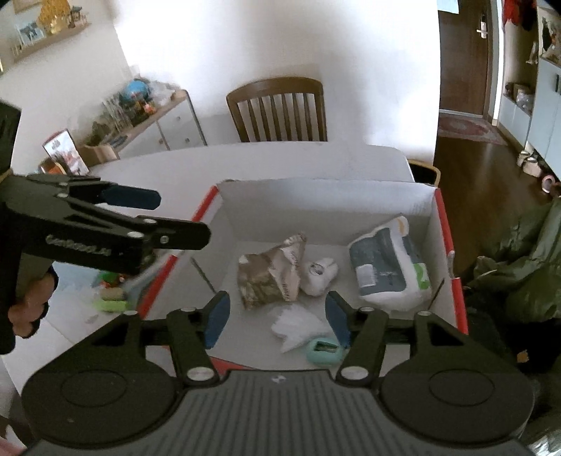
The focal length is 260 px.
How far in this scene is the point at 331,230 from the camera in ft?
1.083

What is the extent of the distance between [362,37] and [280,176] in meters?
0.842

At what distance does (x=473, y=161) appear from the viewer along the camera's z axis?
154.0 cm

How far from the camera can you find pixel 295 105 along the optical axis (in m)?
1.067

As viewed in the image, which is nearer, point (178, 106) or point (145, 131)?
point (145, 131)

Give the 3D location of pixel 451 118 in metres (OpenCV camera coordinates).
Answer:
(1.715, -1.177, 1.995)

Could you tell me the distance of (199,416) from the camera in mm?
42

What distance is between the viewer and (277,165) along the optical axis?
1.717 ft

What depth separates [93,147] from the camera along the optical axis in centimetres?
83.4

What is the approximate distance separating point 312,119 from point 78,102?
1.152m

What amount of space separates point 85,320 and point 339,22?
1.250 meters

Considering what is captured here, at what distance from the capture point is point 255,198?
0.326 metres

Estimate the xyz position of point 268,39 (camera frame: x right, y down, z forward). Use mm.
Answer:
(-46, -863, 908)

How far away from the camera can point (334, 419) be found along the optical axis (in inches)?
1.64

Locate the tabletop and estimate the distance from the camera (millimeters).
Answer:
(281, 161), 529 millimeters

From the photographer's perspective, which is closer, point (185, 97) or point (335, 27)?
point (335, 27)

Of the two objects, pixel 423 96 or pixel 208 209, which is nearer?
pixel 208 209

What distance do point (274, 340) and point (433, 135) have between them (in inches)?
49.11
